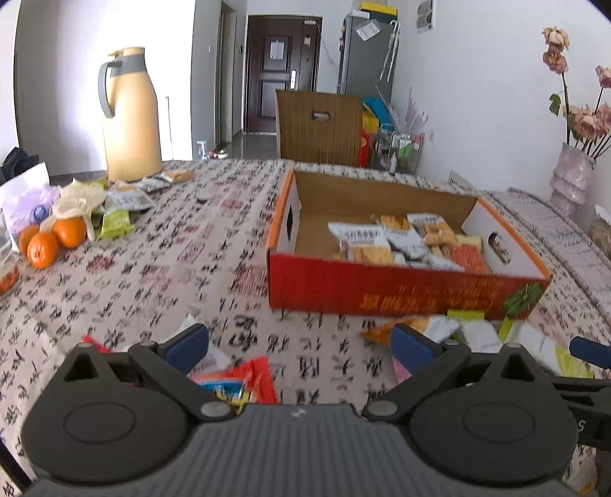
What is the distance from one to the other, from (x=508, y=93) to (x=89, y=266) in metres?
1.523

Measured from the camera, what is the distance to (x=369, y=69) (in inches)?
96.61

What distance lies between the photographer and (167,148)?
2.495m

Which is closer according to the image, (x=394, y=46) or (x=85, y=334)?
(x=85, y=334)

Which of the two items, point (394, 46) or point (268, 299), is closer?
point (268, 299)

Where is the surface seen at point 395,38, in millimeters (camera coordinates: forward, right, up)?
(2194, 981, 2249)

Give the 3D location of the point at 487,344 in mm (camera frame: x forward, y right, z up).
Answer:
(220, 177, -84)

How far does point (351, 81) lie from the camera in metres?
2.550

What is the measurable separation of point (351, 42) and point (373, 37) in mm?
249

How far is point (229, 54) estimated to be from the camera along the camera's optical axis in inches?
122.67

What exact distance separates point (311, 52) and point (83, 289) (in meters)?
4.732

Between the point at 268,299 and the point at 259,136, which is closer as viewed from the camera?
the point at 268,299

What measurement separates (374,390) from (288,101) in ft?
3.697

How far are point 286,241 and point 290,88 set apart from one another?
15.041 ft

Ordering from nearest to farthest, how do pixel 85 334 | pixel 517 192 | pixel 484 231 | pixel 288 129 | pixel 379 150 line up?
1. pixel 85 334
2. pixel 484 231
3. pixel 517 192
4. pixel 288 129
5. pixel 379 150

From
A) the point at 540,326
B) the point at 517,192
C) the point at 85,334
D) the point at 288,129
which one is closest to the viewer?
the point at 85,334

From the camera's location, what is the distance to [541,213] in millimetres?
573

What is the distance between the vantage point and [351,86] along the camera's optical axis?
2.579 m

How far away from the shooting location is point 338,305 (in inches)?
10.50

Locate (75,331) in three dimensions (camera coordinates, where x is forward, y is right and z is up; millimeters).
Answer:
(217, -229, -77)

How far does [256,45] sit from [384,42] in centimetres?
234.8

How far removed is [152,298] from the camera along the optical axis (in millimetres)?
272

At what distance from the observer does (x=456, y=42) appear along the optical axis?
1199 mm
